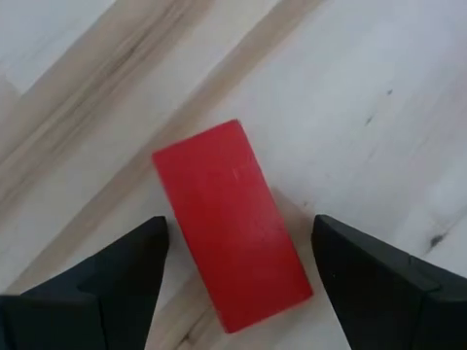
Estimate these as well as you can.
Query: Give an estimate of the overall length of the red block. Measure in centimetres.
Result: 4.9 cm.
Query: I'd like to know the width of the red block. Measure in centimetres.
Result: 2.4 cm.
